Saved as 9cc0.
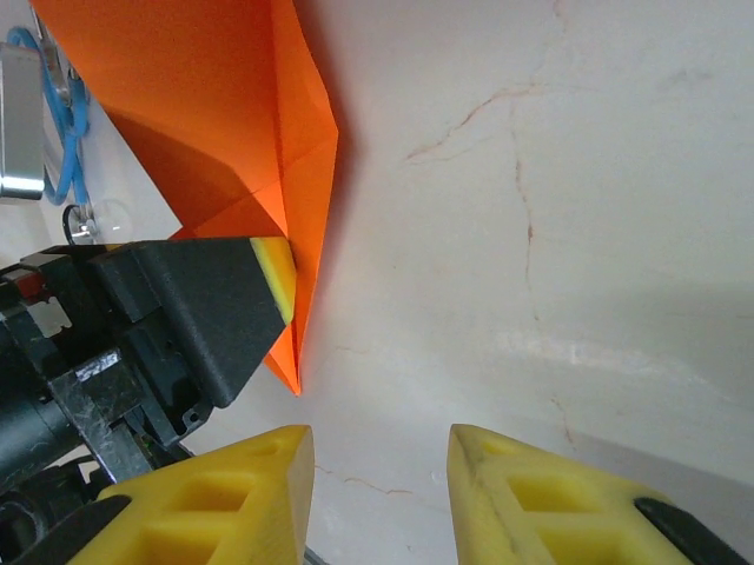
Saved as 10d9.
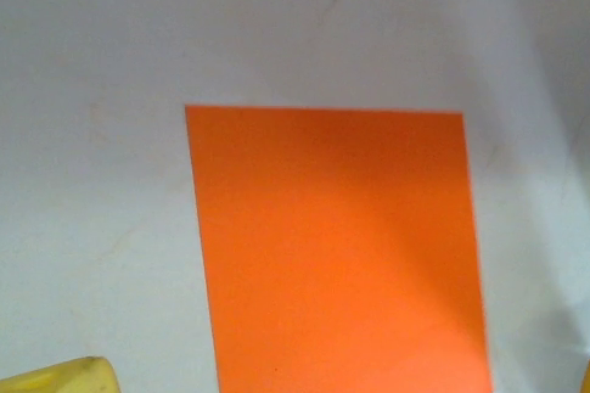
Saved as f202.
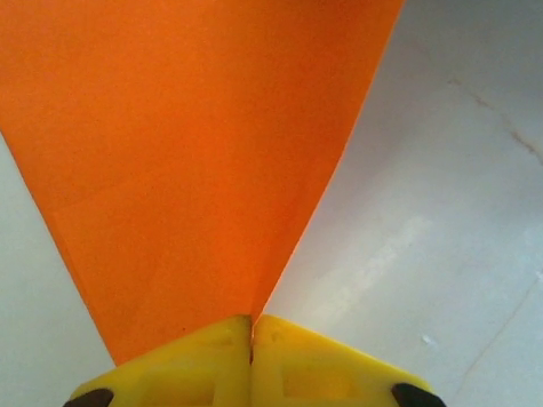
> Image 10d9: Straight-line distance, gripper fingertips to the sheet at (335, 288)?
Approx. 0.160 m.
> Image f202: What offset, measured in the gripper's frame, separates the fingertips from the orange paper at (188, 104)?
0.015 m to the left, then 0.040 m up, then 0.033 m forward.
